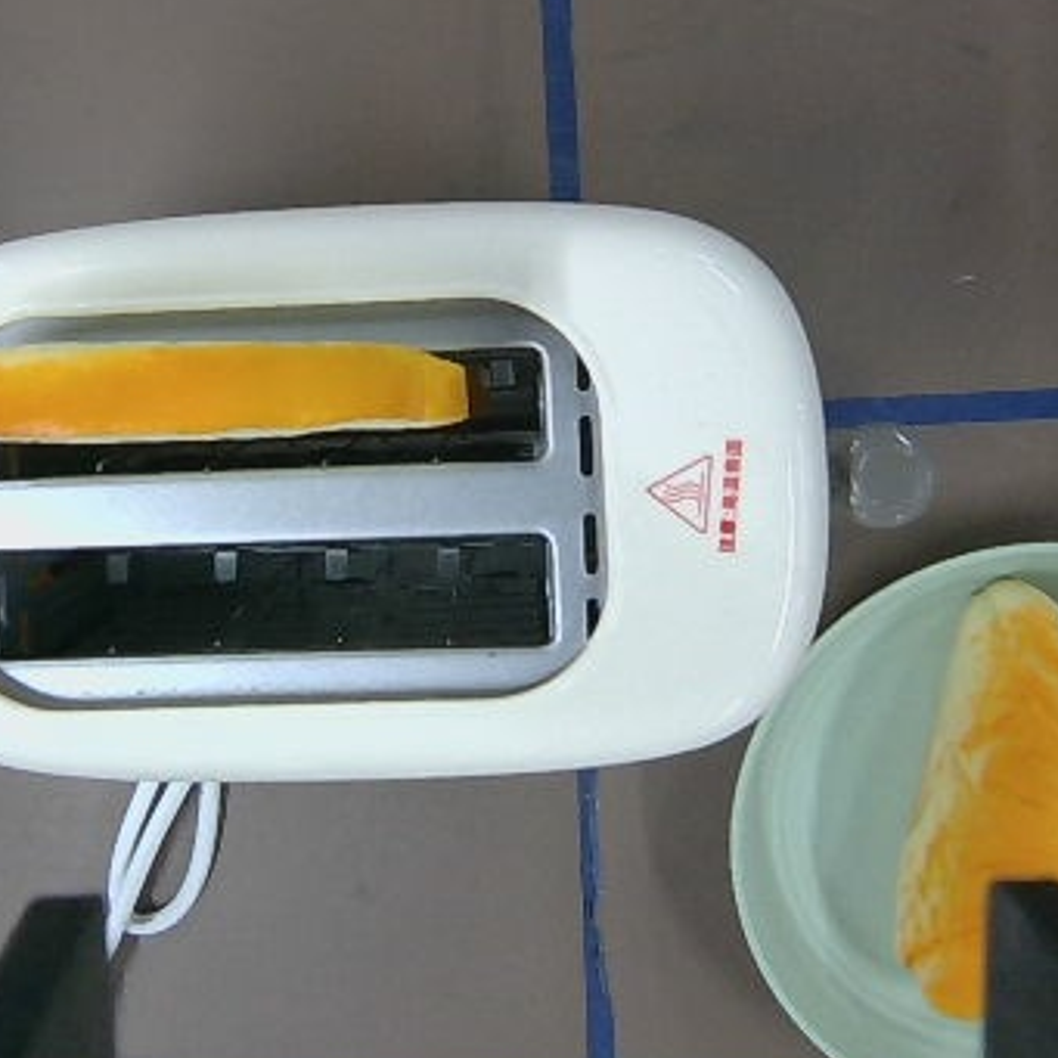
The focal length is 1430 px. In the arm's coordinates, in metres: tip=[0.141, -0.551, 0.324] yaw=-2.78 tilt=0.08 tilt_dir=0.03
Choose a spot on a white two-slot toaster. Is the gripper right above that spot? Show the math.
White two-slot toaster: pixel (674, 618)
Spot straight below the gripper: (542, 606)
Offset right in the image ≈ 0.029 m
Offset up in the image ≈ -0.001 m
Image right, in the arm's axes = (cos(yaw), sin(yaw)) = (cos(-2.78), sin(-2.78)) = (-0.935, -0.354)
Image up, in the arm's axes = (-sin(yaw), cos(yaw)) = (0.354, -0.935)
Move = offset right × image right + offset up × image up = 0.029 × (-0.935, -0.354) + (-0.001) × (0.354, -0.935) = (-0.027, -0.009) m
New position = tip + move = (0.141, -0.551) + (-0.027, -0.009) = (0.114, -0.560) m
Length of the move = √((-0.027)² + (-0.009)²) = 0.028 m
Lined up (within 0.02 m)? 0.028 ≥ 0.02, so no
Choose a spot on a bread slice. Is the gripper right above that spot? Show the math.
Bread slice: pixel (178, 395)
Spot straight below the gripper: (542, 606)
Offset right in the image ≈ -0.055 m
Offset up in the image ≈ 0.056 m
Image right, in the arm's axes = (cos(yaw), sin(yaw)) = (cos(-2.78), sin(-2.78)) = (-0.935, -0.354)
Image up, in the arm's axes = (-sin(yaw), cos(yaw)) = (0.354, -0.935)
Move = offset right × image right + offset up × image up = -0.055 × (-0.935, -0.354) + 0.056 × (0.354, -0.935) = (0.071, -0.033) m
New position = tip + move = (0.141, -0.551) + (0.071, -0.033) = (0.212, -0.584) m
Length of the move = √(0.071² + (-0.033)²) = 0.078 m
Lined up (within 0.02 m)? 0.078 ≥ 0.02, so no
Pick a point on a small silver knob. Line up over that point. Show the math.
Small silver knob: pixel (876, 479)
Spot straight below the gripper: (542, 606)
Offset right in the image ≈ 0.078 m
Offset up in the image ≈ 0.026 m
Image right, in the arm's axes = (cos(yaw), sin(yaw)) = (cos(-2.78), sin(-2.78)) = (-0.935, -0.354)
Image up, in the arm's axes = (-sin(yaw), cos(yaw)) = (0.354, -0.935)
Move = offset right × image right + offset up × image up = 0.078 × (-0.935, -0.354) + 0.026 × (0.354, -0.935) = (-0.064, -0.052) m
New position = tip + move = (0.141, -0.551) + (-0.064, -0.052) = (0.077, -0.603) m
Length of the move = √((-0.064)² + (-0.052)²) = 0.082 m
Lined up already (within 0.02 m)? 0.082 ≥ 0.02, so no
